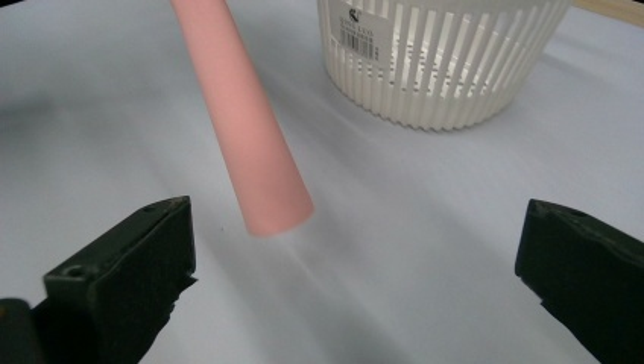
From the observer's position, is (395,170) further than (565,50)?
No

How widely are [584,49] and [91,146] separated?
1.262 ft

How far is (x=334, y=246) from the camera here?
17.7cm

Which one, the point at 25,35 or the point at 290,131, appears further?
the point at 25,35

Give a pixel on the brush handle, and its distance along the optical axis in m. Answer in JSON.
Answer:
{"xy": [280, 216], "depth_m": 0.129}

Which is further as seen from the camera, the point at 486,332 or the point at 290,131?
the point at 290,131

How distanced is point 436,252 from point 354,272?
0.044m

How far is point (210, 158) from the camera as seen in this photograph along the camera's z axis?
0.221 metres

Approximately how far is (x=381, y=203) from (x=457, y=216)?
0.042m

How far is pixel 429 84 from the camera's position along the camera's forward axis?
18.8 centimetres

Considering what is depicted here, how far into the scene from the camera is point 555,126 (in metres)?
0.216

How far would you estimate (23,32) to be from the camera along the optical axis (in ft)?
1.132

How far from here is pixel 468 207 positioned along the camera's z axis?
18.5cm

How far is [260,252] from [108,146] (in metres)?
0.147

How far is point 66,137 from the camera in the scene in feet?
0.800

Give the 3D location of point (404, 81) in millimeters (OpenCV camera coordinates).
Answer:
(49, -59, 193)

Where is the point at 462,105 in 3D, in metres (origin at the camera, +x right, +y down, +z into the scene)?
(0.084, -0.046, 0.197)

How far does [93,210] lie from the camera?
203 mm
